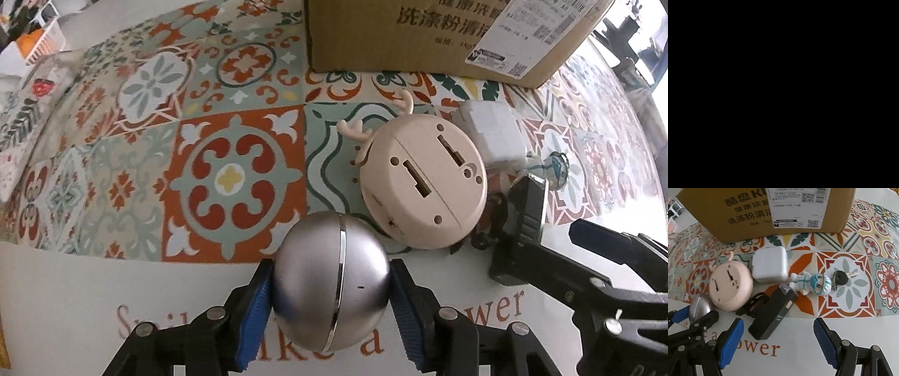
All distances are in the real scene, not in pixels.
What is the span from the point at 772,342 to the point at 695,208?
0.222m

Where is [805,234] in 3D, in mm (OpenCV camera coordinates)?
(37, -81, 184)

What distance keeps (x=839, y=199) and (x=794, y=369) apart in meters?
0.225

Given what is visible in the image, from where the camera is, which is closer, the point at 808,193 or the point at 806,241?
the point at 808,193

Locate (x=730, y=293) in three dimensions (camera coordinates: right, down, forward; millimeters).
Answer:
(-67, 14, 134)

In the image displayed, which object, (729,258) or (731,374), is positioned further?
(729,258)

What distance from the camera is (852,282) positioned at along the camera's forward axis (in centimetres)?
14.4

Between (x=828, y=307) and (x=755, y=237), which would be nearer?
(x=828, y=307)

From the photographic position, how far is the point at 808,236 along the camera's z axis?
0.182 meters

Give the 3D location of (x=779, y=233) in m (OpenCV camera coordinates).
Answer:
(-0.006, -0.082, 0.183)

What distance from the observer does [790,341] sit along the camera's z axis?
134 millimetres

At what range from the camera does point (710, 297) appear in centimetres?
15.1

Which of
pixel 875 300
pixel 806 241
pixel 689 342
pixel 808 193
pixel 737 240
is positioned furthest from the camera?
pixel 737 240

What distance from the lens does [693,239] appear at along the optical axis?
0.264 m

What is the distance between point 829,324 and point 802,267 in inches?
3.43

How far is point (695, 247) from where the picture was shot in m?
0.242

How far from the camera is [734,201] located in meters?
0.114

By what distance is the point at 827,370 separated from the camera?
111mm

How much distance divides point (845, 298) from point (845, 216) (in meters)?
0.117

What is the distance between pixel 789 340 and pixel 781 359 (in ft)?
0.093

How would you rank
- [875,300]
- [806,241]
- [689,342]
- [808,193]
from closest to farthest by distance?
[689,342], [808,193], [875,300], [806,241]

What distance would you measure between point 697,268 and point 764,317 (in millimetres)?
207

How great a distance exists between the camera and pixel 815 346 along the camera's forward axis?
126 millimetres
